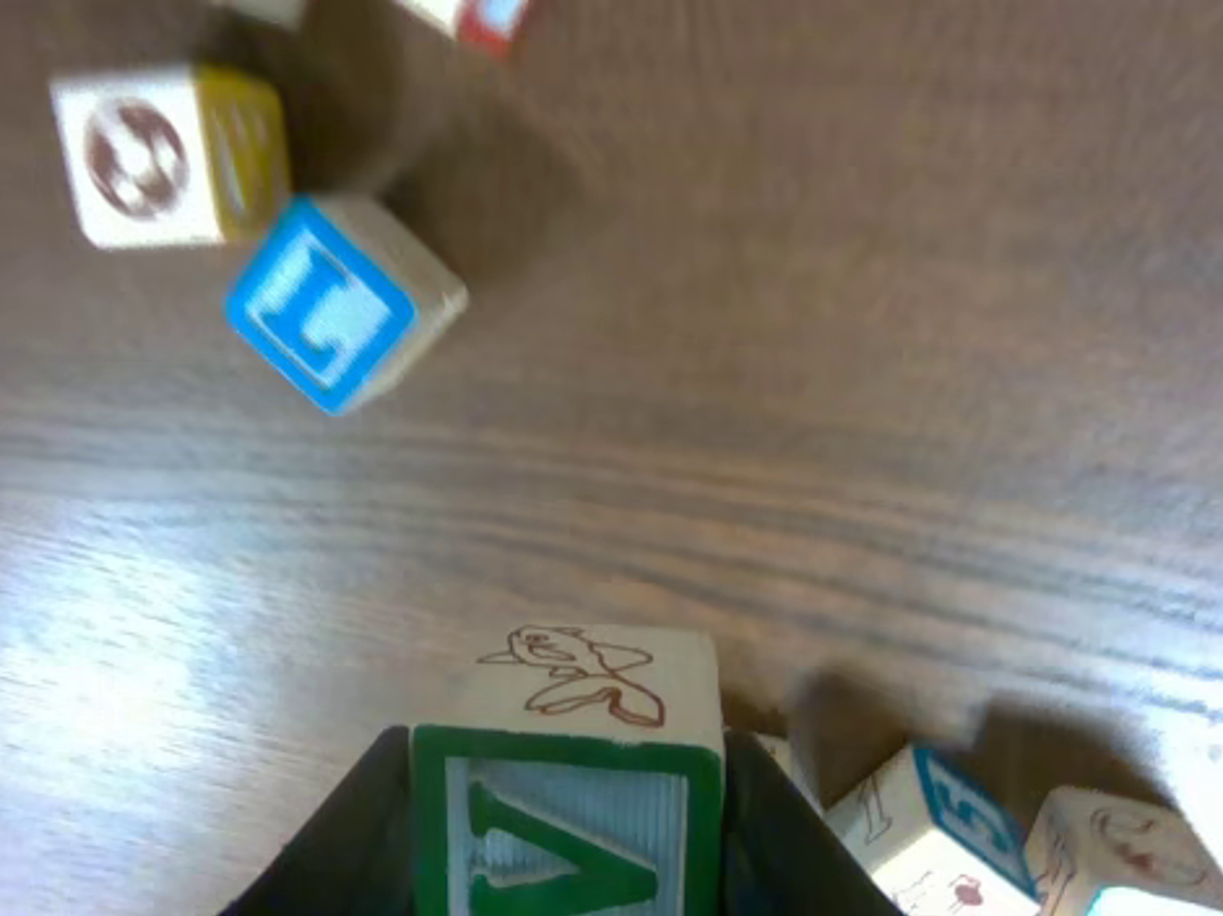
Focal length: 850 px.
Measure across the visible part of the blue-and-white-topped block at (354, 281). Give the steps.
Real size ~ 3.9 cm
Opposite edges: (277, 365), (404, 228)
Apparent size = sqrt((404 - 277)**2 + (365 - 228)**2) = 187 px
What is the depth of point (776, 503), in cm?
18.5
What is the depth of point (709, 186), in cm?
16.9
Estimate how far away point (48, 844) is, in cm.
27.2
